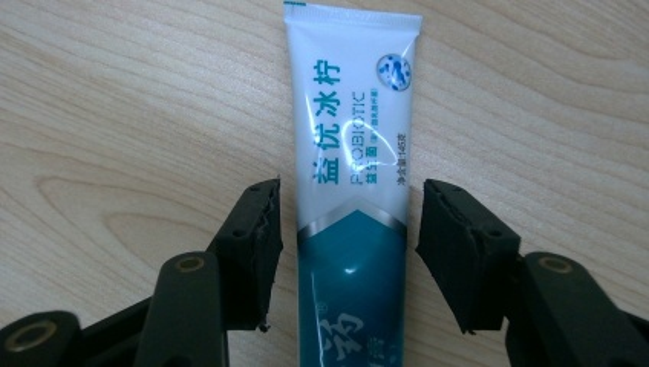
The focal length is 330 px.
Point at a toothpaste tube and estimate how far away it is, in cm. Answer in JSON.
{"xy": [349, 45], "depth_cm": 10.7}
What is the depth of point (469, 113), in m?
0.118
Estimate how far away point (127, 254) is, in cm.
12.1
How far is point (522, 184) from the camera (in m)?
0.118
